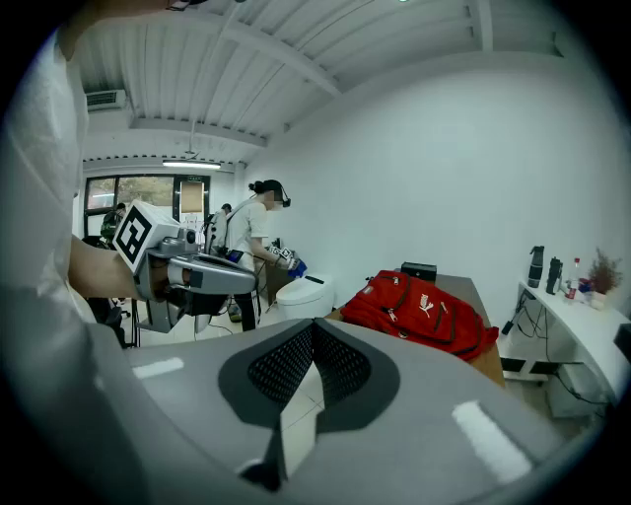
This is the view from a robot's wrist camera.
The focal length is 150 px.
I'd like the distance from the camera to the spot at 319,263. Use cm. 173.6 centimetres
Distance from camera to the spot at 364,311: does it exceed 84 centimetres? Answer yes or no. No
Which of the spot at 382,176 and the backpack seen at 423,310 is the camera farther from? The spot at 382,176
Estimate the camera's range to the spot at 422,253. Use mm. 990 millimetres
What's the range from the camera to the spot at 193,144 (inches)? 77.0 inches
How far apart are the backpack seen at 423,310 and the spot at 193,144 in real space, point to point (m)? 3.718 metres
